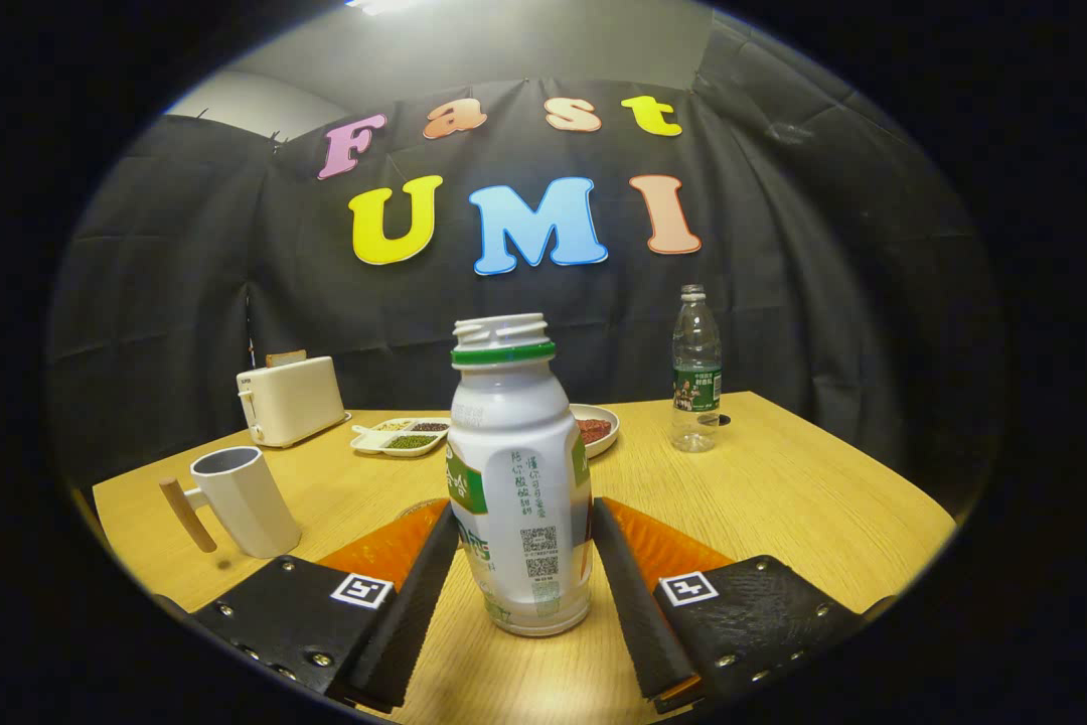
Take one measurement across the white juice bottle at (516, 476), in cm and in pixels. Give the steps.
Real size ≈ 5.3 cm
Opposite edges: (447, 483), (589, 470)
Size in pixels = sqrt((589 - 447)^2 + (483 - 470)^2) = 143 px
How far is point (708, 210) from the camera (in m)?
0.737
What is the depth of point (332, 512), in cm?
27.8
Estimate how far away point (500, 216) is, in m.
0.830
